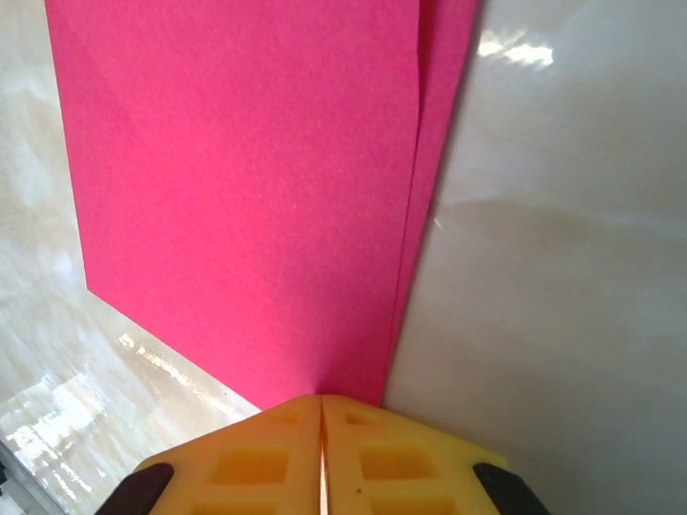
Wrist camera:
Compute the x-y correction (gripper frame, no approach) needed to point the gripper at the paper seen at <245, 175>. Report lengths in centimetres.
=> Move the gripper 1.5 cm to the left and 4.9 cm up.
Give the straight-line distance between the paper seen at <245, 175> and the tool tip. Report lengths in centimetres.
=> 5.2 cm away.
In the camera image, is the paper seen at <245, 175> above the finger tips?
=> Yes.
